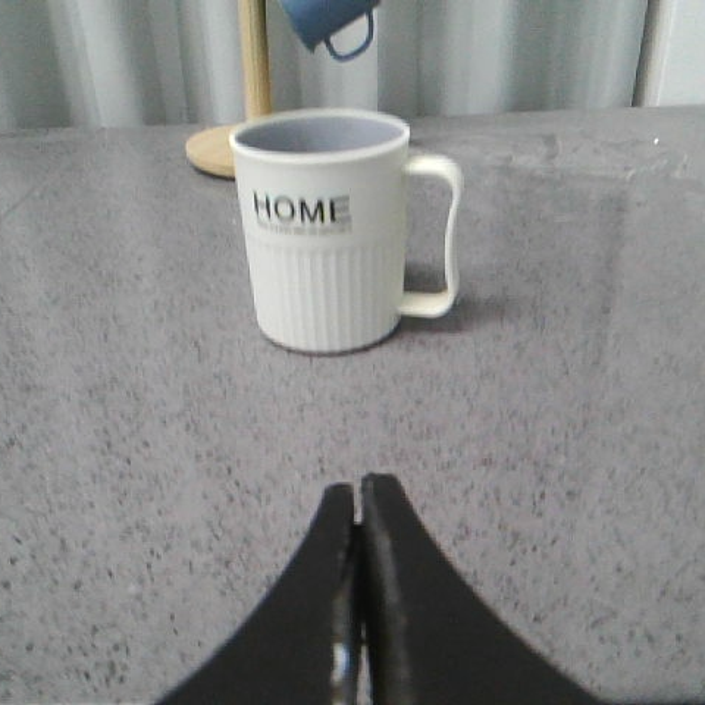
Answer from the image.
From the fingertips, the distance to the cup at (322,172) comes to 21.6 cm.
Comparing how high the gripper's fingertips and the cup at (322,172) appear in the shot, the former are lower.
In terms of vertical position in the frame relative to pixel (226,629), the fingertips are further up.
